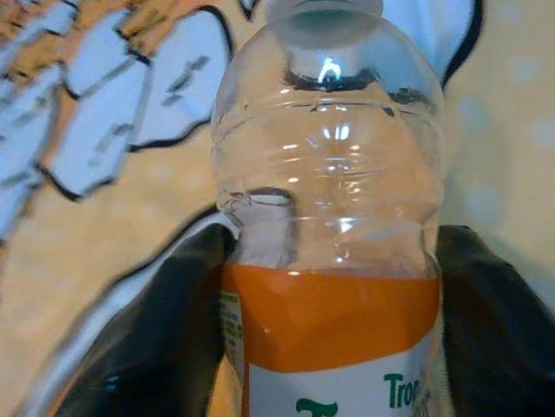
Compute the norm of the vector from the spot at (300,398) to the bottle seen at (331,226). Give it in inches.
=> 1.2 in
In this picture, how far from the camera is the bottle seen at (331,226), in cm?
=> 7.8 cm
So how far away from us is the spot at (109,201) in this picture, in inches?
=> 8.9 in
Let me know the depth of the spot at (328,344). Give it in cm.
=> 6.9 cm
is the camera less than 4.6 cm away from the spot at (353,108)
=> no
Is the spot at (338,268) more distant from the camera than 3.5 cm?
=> yes
